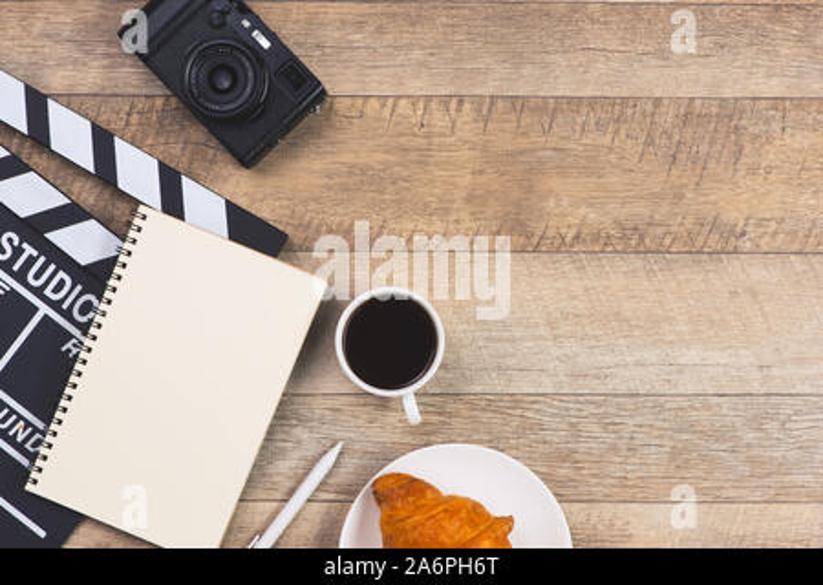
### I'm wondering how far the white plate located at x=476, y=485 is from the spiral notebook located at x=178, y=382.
~21.6 cm

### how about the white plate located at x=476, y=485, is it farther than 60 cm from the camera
yes

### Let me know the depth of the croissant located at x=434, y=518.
I'd estimate 76.1 cm.

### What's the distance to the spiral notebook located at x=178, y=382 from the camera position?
Maybe 78.3 cm.

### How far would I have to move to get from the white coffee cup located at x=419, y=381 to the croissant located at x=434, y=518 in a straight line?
They're about 9.2 cm apart.

